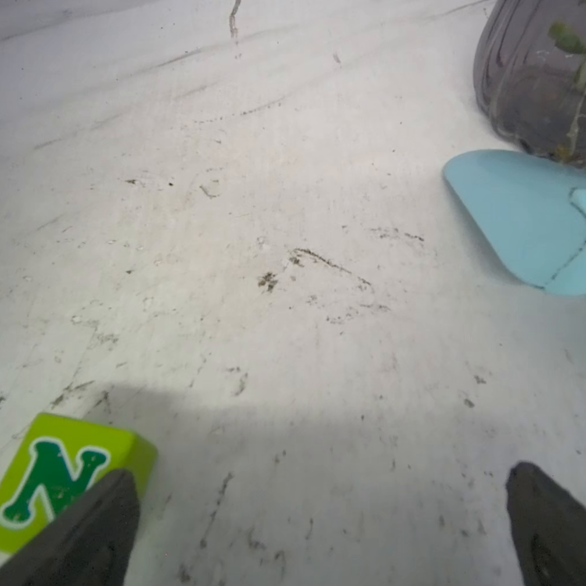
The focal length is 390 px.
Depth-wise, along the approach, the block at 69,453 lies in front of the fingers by 7 mm.
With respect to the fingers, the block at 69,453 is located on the left.
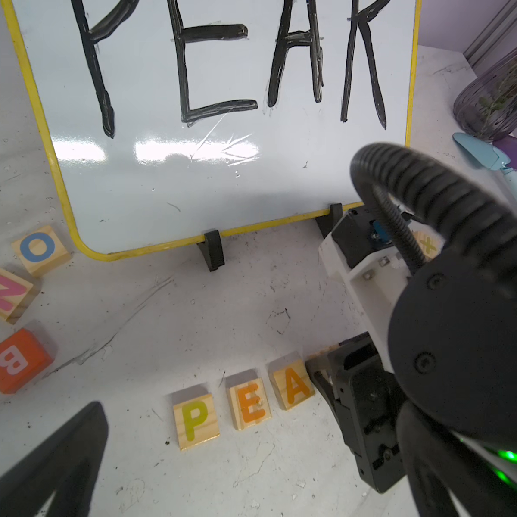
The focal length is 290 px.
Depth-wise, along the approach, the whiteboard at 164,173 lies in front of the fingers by 179 mm.
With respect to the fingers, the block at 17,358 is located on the left.
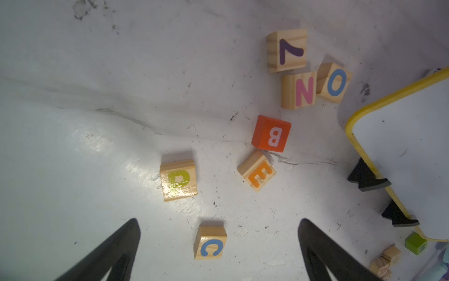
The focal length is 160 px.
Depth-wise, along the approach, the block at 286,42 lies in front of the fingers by 89 mm.
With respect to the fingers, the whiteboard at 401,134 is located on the right.
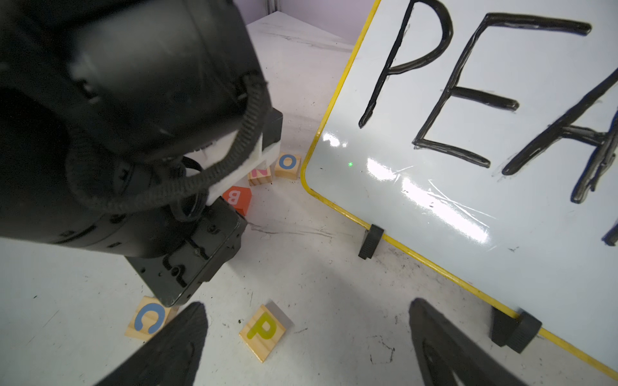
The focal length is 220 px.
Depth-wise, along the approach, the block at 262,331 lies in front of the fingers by 53 mm.
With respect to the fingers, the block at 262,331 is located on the left.
